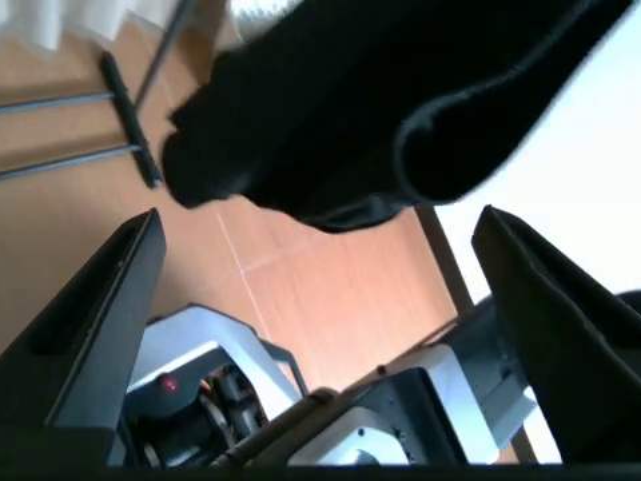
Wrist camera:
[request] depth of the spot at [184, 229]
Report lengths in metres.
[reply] 1.224 m
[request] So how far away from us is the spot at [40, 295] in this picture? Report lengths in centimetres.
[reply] 98.4 cm
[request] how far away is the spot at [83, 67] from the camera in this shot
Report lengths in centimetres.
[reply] 115.0 cm
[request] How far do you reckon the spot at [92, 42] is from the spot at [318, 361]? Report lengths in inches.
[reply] 45.7 in
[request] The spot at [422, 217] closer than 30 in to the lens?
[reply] No
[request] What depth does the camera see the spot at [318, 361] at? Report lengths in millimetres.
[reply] 1396 mm
